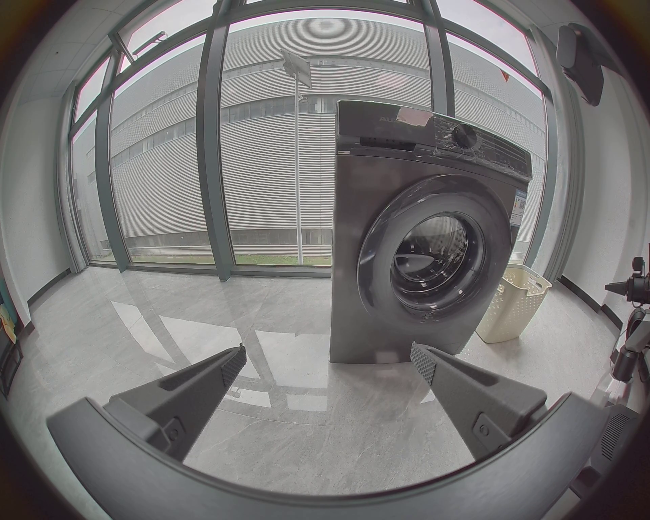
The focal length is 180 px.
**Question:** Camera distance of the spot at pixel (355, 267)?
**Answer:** 17.2 inches from the camera.

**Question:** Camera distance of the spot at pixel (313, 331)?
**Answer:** 31.6 inches from the camera.

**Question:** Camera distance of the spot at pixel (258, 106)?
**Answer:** 32.6 inches from the camera.

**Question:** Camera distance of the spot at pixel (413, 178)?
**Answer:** 13.3 inches from the camera.

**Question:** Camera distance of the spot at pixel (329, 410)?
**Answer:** 18.4 inches from the camera.

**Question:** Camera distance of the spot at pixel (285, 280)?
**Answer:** 47.7 inches from the camera.

